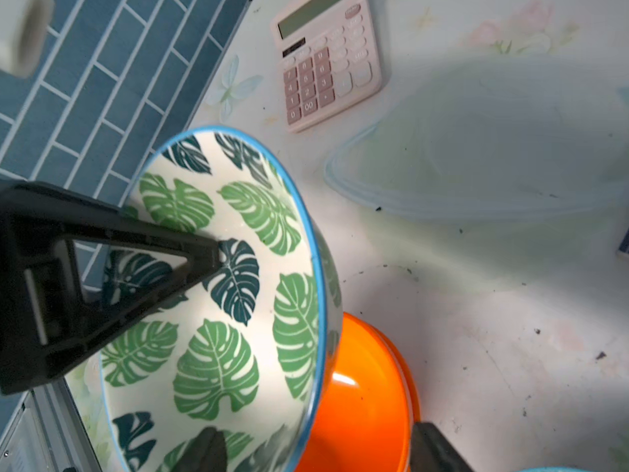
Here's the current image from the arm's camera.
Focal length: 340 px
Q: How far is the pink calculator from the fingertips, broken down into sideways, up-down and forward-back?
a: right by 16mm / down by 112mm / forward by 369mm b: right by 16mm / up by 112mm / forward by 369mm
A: b
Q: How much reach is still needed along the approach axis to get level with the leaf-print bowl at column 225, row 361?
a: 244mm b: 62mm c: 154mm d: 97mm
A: b
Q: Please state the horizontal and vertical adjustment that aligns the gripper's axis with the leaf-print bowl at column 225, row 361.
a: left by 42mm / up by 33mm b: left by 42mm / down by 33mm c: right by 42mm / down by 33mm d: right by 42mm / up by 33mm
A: b
